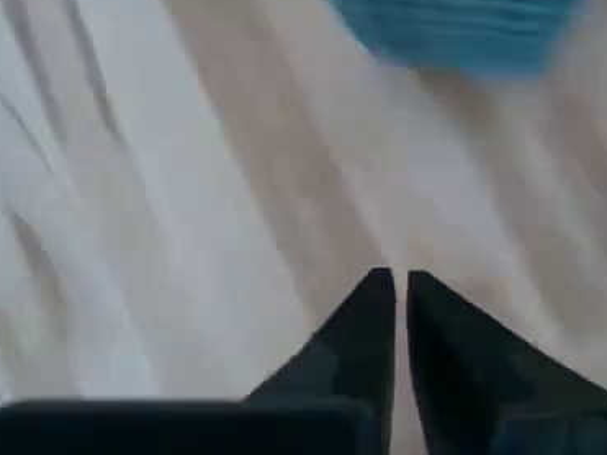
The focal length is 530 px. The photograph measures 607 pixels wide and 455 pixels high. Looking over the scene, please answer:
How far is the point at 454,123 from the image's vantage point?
0.232 meters

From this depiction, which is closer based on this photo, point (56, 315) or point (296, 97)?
point (296, 97)

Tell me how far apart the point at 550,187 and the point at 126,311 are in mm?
217

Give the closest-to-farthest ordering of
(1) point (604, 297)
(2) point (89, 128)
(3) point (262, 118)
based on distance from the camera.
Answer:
(1) point (604, 297) → (3) point (262, 118) → (2) point (89, 128)

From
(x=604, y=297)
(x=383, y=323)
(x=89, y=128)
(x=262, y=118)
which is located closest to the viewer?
(x=383, y=323)

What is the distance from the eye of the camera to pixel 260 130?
25.9 cm

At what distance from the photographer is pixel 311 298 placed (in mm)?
257

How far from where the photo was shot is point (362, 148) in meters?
0.245

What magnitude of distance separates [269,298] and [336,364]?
0.198 m

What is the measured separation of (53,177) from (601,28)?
10.99 inches

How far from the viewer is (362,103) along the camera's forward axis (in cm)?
24.4

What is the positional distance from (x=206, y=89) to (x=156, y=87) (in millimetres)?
28

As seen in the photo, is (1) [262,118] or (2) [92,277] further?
(2) [92,277]

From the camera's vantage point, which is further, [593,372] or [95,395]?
[95,395]

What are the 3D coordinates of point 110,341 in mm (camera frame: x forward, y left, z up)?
(289, 99, -58)

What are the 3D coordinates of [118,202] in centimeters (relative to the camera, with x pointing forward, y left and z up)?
(28.3, 9.5, 1.4)

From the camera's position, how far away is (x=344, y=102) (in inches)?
9.70

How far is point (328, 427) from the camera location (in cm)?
3.5

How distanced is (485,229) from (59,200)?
0.219 meters

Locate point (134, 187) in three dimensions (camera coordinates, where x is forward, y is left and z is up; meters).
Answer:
(0.280, 0.086, 0.021)

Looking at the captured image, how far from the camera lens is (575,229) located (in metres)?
0.223

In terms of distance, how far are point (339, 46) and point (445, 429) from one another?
205 mm

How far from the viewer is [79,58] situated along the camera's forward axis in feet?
0.940
